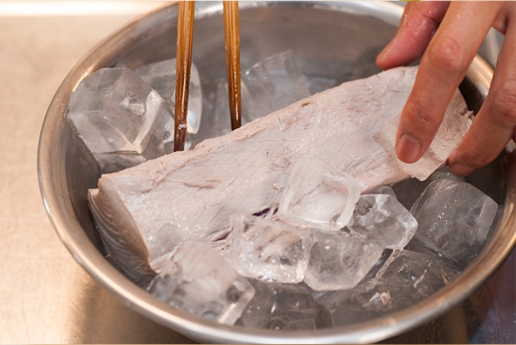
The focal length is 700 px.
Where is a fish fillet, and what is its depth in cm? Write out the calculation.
Pixel: (261, 168)
Edges: (99, 227), (460, 95)
Apparent size = sqrt((460 - 99)^2 + (227 - 95)^2) = 384 px
True size ≈ 18.0 cm
Distance from the camera = focal length * true size / apparent size = 700 * 18.0 / 384 = 32.8 cm
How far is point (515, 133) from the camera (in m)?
0.32
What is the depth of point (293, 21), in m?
0.40
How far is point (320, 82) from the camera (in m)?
0.42
